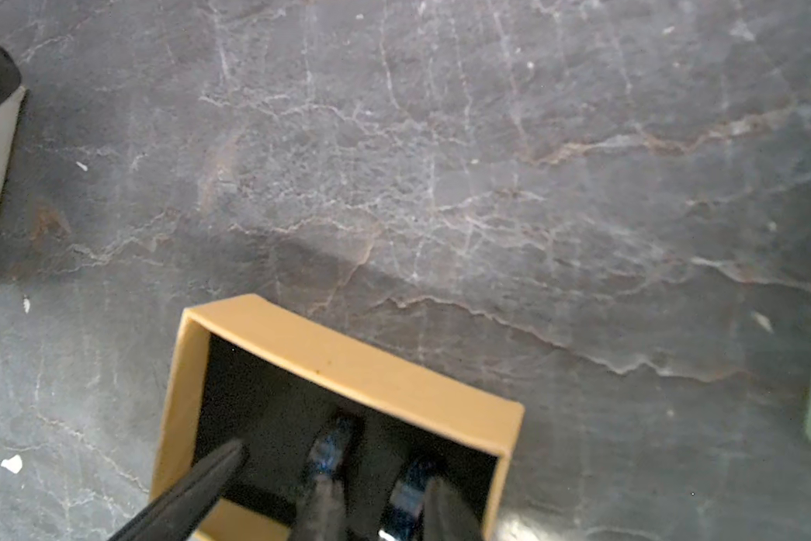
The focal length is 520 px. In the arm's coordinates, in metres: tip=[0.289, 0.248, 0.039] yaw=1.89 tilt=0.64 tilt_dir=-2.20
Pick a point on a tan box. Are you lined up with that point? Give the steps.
Tan box: pixel (474, 418)
Where the gripper would land if lowered straight down: (406, 487)
Gap right in the picture ≈ 0.013 m
Gap up in the picture ≈ 0.014 m
Picture right, in the arm's axes = (cos(yaw), sin(yaw)) = (cos(1.89), sin(1.89)) = (-0.314, 0.949)
Picture up, in the arm's axes = (-sin(yaw), cos(yaw)) = (-0.949, -0.314)
Move = gap right * picture right + gap up * picture up = 0.013 * (-0.314, 0.949) + 0.014 * (-0.949, -0.314) = (-0.017, 0.008) m
New position = tip + move = (0.289, 0.248) + (-0.017, 0.008) = (0.272, 0.256) m
Length of the move = sqrt((-0.017)^2 + 0.008^2) = 0.019 m
Lined up (within 0.02 m)? 0.019 < 0.02, so yes
